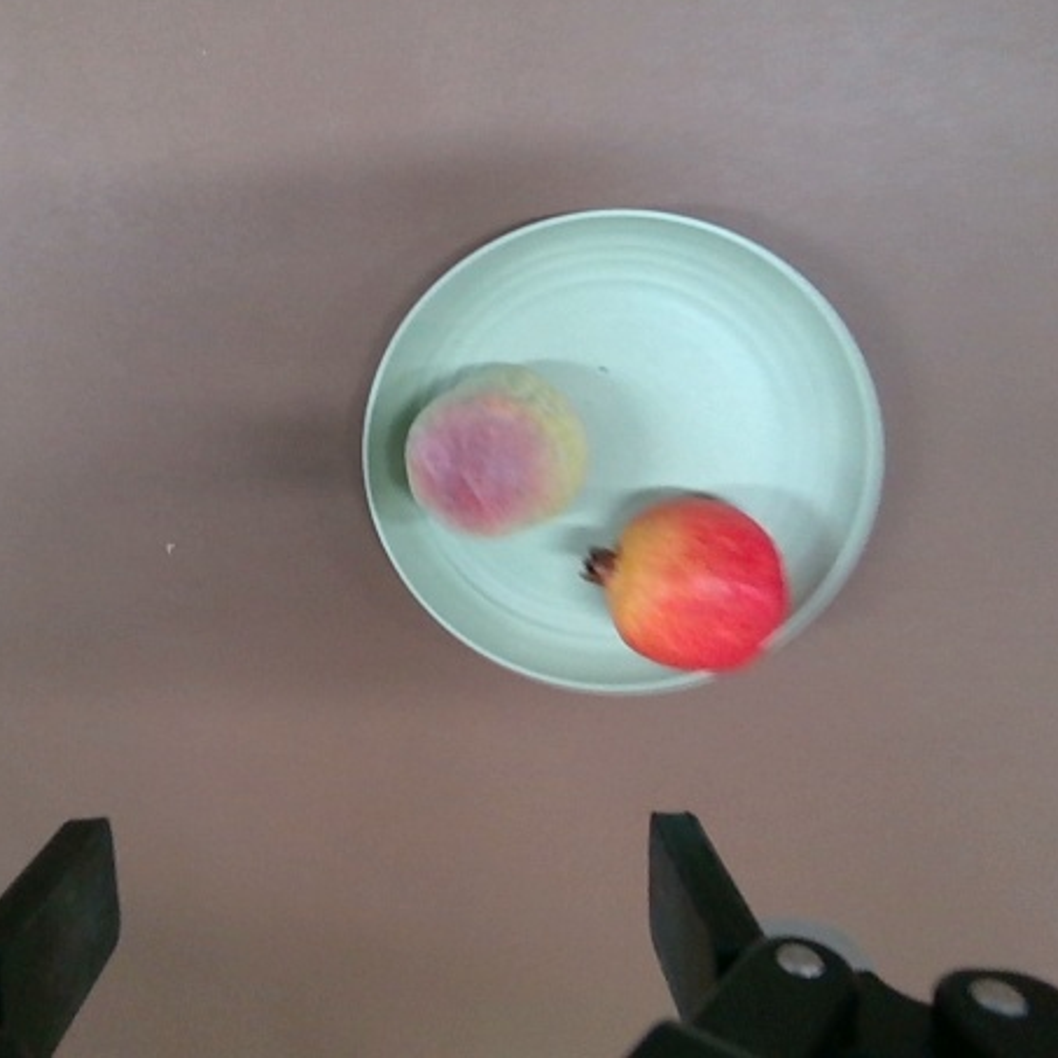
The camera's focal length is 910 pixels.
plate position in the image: 718,360
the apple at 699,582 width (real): 7.7 cm
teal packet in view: nope
